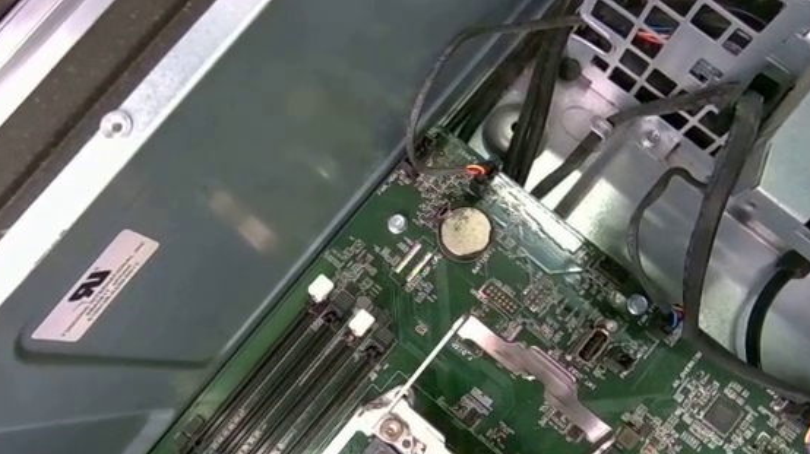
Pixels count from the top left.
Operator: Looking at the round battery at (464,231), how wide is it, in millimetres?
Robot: 21 millimetres.
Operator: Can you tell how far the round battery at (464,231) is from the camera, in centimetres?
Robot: 23.0 centimetres.
